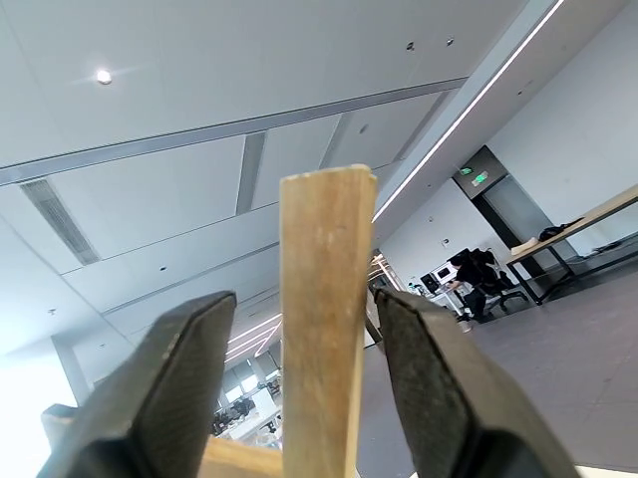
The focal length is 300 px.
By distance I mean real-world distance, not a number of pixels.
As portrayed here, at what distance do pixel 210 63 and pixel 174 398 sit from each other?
162.0 centimetres

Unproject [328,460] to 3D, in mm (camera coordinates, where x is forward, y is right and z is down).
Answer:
(97, 4, 64)

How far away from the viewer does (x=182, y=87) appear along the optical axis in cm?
136.3

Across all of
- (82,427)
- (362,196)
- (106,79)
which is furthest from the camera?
(106,79)

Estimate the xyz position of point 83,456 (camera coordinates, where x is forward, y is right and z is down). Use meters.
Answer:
(0.048, -0.038, 0.032)

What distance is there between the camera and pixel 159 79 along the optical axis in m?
1.284

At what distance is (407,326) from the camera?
7.6 cm

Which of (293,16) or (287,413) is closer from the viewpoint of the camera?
(287,413)

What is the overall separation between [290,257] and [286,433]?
6.0 cm

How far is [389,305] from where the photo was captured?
0.286 feet

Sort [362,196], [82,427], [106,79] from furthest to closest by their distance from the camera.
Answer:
[106,79], [362,196], [82,427]

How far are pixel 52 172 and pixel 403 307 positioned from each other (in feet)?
6.023

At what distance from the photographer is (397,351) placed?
0.267 feet

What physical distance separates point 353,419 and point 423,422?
0.034 m

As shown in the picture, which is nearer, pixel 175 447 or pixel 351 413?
pixel 175 447

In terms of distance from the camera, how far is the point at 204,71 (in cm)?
135.4

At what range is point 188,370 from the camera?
0.069 metres

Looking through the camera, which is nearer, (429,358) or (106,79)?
(429,358)

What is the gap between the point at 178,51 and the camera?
1.231 metres

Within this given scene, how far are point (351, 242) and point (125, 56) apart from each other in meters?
1.498

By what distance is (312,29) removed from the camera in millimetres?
1458

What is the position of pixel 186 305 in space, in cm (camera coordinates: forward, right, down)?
(8.4, -3.6, 1.2)

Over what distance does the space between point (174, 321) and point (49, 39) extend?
1448mm
